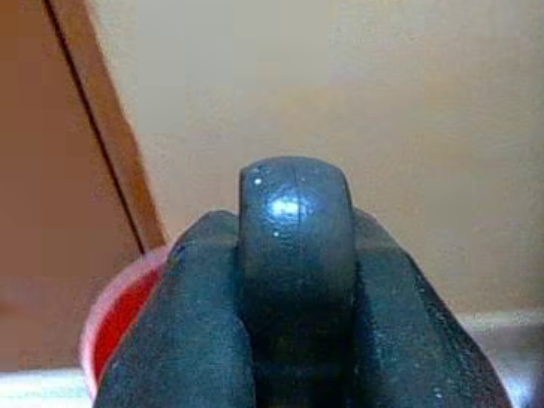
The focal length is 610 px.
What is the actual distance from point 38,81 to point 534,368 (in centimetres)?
72.7

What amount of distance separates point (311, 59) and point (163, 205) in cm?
25.5

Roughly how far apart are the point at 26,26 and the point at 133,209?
0.246 meters

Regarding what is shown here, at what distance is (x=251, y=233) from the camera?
2.73 inches

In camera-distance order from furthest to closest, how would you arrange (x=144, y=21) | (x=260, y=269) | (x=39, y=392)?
(x=39, y=392) > (x=144, y=21) > (x=260, y=269)

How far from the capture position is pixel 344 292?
0.224ft

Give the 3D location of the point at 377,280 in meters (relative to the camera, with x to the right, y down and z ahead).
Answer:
(0.012, 0.009, 0.072)

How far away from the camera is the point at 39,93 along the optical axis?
597 mm

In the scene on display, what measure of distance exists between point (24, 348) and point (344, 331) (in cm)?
93.4

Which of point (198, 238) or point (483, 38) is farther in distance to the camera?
point (483, 38)

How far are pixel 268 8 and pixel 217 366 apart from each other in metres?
0.512

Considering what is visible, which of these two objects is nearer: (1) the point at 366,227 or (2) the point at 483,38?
(1) the point at 366,227

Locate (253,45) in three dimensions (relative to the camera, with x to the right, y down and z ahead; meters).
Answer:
(-0.018, -0.147, 0.560)

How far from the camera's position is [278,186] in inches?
2.84

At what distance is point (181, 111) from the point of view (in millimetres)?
614

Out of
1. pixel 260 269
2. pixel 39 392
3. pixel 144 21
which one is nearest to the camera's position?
pixel 260 269

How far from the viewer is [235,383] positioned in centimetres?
5.9

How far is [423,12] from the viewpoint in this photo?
540mm

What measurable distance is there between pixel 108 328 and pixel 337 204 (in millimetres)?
659

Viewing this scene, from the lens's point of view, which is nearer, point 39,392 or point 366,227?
point 366,227

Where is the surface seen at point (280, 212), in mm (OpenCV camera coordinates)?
(1, 1, 70)

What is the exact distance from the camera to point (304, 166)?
7.5 cm

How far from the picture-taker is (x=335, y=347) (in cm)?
7.0
